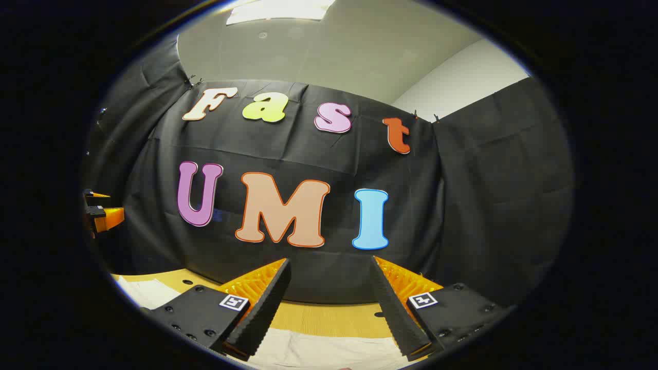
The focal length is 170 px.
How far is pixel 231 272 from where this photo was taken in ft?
1.81

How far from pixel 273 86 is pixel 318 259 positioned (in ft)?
3.65

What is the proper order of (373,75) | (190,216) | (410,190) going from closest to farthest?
(190,216) → (410,190) → (373,75)

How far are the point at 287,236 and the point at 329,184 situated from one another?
11.56 inches

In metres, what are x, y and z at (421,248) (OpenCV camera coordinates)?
(0.466, 0.344, 0.695)

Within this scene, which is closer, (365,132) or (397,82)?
(365,132)

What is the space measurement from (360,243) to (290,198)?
35.9 centimetres

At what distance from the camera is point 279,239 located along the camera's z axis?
0.61m

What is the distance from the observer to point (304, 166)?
0.69 m

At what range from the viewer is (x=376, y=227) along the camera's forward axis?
678mm

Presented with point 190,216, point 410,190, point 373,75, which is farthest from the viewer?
point 373,75

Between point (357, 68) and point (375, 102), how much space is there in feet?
5.51

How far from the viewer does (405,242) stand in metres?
0.69

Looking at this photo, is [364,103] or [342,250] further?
[364,103]

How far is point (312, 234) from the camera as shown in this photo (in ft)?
2.07

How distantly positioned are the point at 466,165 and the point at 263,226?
3.710 ft

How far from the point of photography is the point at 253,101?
0.74 meters

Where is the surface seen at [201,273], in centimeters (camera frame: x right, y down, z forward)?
(-63.0, 47.2, 53.0)

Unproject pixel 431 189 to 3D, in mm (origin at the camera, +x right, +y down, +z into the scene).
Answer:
(566, 3, 802)

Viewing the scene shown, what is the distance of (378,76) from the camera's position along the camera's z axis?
6.446 feet

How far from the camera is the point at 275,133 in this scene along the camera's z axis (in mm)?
723

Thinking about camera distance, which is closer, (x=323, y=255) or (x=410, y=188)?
(x=323, y=255)

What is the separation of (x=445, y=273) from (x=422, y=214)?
42.8 cm
